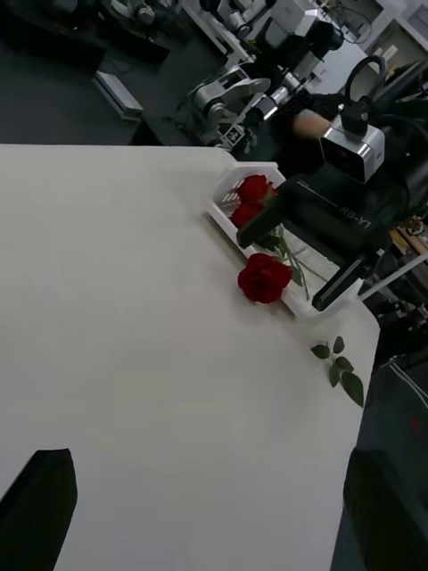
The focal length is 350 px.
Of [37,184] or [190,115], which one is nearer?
[37,184]

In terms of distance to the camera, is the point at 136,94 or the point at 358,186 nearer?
the point at 358,186

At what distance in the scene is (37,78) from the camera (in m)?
2.10

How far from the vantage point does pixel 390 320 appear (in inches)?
43.89

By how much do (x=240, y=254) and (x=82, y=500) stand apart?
0.55 metres

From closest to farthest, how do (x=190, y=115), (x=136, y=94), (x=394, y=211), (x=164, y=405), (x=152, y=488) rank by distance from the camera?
(x=394, y=211)
(x=152, y=488)
(x=164, y=405)
(x=190, y=115)
(x=136, y=94)

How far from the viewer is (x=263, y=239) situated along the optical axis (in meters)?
0.80

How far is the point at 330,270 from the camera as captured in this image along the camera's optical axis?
2.937 feet

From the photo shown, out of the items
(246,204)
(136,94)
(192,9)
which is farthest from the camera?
(192,9)

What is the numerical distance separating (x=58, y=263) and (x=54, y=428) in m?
0.21

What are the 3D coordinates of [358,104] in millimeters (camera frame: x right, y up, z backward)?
(103, 128, -244)

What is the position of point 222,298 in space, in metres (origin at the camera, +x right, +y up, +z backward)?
(0.018, -0.023, -0.624)

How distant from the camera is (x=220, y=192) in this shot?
2.489 ft

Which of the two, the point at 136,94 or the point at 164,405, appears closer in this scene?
the point at 164,405

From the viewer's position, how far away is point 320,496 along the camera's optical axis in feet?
1.61

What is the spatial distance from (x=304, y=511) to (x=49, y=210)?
54.0 cm

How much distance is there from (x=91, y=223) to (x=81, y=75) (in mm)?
2519

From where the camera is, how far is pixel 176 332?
0.51 meters

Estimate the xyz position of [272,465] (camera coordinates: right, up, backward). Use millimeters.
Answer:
(81, -243, -469)

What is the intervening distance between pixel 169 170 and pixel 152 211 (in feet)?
0.60

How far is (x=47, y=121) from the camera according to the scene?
6.317 feet

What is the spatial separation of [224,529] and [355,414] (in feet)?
1.28

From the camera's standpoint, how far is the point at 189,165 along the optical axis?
0.87 meters
